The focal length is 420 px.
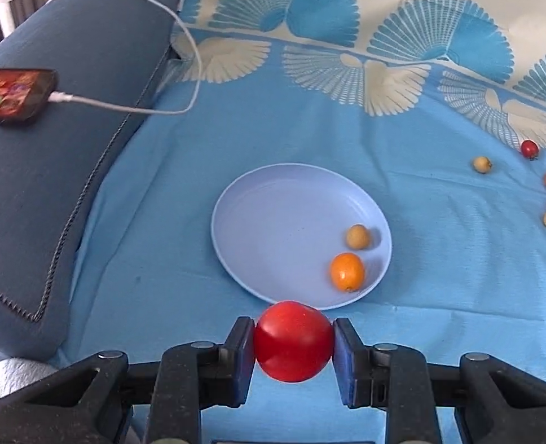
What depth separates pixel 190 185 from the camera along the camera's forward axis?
0.485 metres

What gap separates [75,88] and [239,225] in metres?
0.230

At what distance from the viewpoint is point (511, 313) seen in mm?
414

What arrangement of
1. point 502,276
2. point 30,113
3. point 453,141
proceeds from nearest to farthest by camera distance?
point 30,113, point 502,276, point 453,141

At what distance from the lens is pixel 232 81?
0.627m

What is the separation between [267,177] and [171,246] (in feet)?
0.449

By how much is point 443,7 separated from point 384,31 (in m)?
0.117

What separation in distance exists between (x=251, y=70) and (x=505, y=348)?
543mm

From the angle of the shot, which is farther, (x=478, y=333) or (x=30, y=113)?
(x=478, y=333)

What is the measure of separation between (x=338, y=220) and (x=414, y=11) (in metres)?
0.426

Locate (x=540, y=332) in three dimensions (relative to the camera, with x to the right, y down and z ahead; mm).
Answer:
(304, 126, 399)

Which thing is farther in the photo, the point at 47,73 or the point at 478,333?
the point at 478,333

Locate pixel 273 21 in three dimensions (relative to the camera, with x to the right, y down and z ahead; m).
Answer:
(-0.003, -0.344, 0.664)

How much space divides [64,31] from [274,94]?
320mm

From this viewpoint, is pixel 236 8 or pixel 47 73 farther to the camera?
pixel 236 8

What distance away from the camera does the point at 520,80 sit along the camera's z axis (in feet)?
2.045

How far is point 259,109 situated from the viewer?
0.585 meters

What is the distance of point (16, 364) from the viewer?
11.25 inches

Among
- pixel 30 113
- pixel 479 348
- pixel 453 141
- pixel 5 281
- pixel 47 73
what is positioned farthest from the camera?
pixel 453 141

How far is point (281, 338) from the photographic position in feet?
0.443

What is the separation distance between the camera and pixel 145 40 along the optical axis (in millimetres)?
519

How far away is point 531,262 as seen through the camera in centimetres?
46.3

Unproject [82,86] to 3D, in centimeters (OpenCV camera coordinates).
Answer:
(-20.4, -14.3, 39.7)
